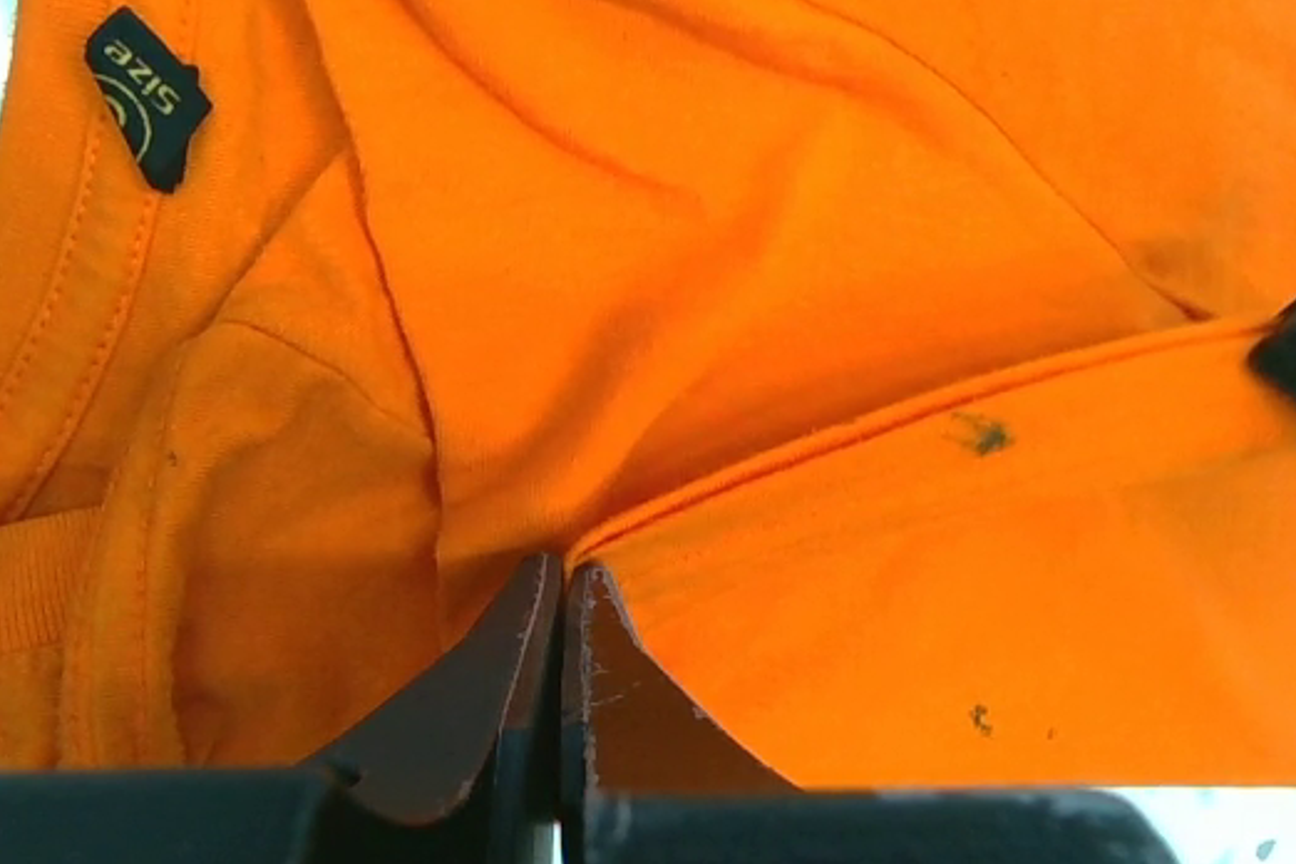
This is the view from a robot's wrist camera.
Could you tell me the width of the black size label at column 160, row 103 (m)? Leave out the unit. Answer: 0.012
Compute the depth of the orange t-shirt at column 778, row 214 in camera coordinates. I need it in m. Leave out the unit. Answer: 0.165
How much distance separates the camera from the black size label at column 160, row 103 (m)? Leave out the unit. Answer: 0.129
